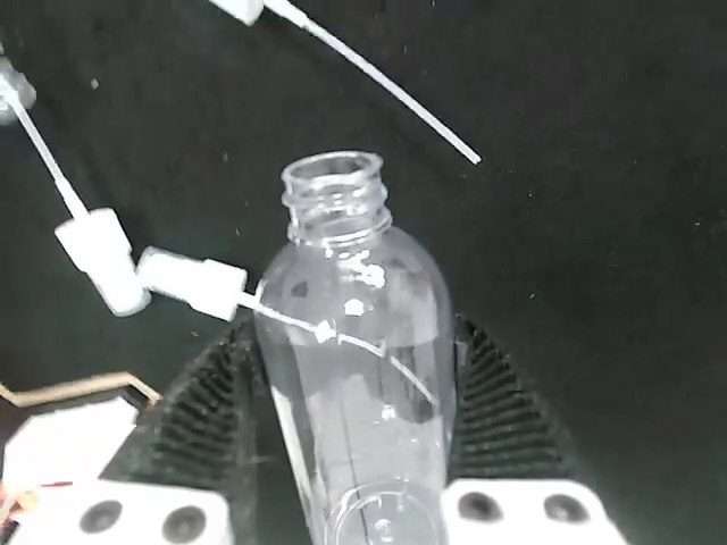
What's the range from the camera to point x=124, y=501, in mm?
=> Its depth is about 77 mm.
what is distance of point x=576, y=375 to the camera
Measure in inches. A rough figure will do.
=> Looks like 10 in.
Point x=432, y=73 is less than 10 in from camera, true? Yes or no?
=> yes
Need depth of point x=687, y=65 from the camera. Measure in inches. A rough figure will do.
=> Point x=687, y=65 sits about 8 in away.
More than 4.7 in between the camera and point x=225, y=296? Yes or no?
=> yes
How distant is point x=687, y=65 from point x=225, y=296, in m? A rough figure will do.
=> Close to 0.21 m.
